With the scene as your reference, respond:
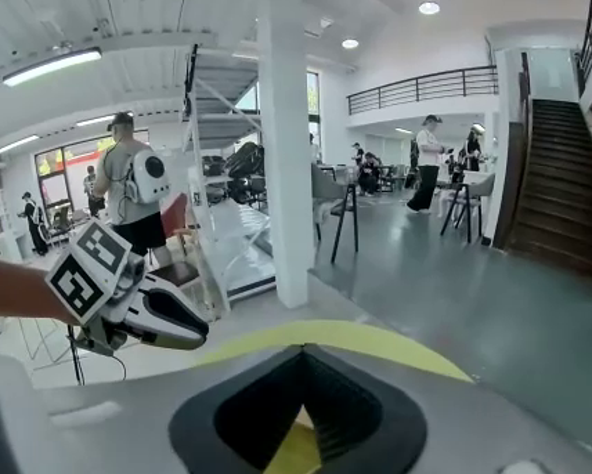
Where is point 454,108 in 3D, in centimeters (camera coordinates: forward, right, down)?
(418.4, 411.9, -343.0)

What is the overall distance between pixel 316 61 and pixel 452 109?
444.0 centimetres

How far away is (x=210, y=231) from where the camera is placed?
1.41 m

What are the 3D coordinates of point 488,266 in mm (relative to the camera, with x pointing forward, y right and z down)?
(1389, 1654, 242)

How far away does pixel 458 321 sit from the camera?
91.2 cm

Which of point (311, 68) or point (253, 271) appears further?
point (311, 68)

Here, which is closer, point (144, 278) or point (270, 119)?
point (144, 278)

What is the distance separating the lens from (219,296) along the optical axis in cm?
177.7

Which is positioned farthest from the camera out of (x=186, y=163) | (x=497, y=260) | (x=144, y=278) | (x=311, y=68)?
(x=311, y=68)

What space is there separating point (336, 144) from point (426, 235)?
18.486 ft

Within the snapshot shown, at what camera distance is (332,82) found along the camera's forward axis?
241.89 inches

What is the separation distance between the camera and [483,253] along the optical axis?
1.60 metres

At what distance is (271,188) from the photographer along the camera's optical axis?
1382mm

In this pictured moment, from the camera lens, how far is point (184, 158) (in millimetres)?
4696

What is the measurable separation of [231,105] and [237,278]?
4.378 feet

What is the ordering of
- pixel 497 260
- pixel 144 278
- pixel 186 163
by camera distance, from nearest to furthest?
1. pixel 144 278
2. pixel 497 260
3. pixel 186 163

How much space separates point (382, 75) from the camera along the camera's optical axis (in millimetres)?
5543

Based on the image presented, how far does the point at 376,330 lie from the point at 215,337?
1267 mm

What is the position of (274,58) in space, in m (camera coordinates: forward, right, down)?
(1.027, -0.136, -1.058)

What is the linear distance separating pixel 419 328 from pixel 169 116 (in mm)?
6578

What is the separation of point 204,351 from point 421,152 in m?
3.58

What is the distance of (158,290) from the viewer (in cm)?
24.4

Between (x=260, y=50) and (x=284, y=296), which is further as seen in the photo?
(x=284, y=296)
